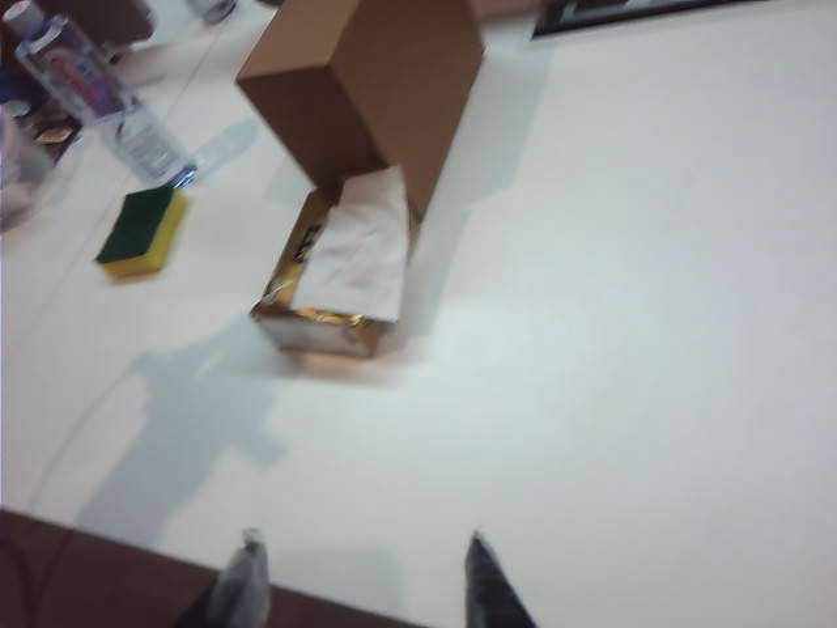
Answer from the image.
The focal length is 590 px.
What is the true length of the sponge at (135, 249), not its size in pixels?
roughly 11.7 cm
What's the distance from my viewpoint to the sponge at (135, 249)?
roughly 64.9 cm
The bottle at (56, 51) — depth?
roughly 57.6 cm
